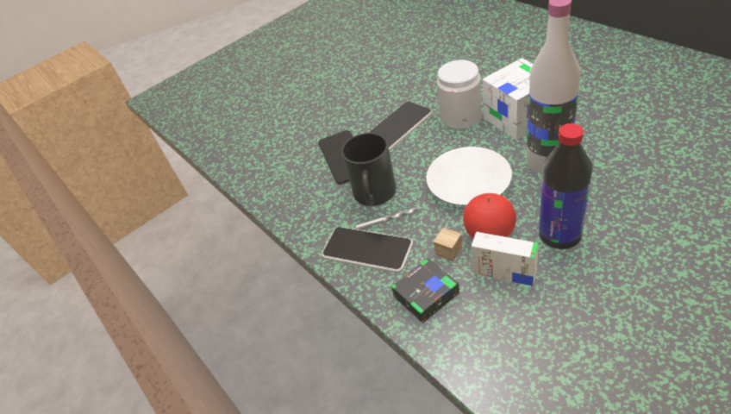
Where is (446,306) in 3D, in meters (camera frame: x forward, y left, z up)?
(0.808, -0.121, -0.148)

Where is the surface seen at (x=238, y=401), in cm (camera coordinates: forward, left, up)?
(151.3, 35.5, -54.3)

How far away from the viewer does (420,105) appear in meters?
1.152

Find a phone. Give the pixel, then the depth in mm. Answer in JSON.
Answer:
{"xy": [402, 122], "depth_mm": 1122}

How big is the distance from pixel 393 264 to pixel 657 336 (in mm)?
382

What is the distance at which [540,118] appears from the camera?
882 millimetres

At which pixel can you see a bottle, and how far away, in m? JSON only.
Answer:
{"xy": [565, 190], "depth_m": 0.752}

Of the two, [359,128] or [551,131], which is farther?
[359,128]

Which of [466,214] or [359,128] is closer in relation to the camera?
[466,214]

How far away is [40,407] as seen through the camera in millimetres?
1618

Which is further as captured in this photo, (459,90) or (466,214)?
(459,90)

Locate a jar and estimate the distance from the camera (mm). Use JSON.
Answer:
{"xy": [459, 94], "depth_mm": 1020}

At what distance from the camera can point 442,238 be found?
2.814 ft

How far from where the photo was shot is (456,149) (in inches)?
39.83

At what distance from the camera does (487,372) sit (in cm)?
72.6

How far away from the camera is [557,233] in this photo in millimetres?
818

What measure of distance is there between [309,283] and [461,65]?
3.144ft

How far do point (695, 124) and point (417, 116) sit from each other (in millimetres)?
510

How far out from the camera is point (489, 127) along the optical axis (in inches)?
42.32

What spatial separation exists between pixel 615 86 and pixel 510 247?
524mm

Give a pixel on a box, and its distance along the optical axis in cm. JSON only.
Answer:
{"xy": [508, 98], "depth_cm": 99.0}
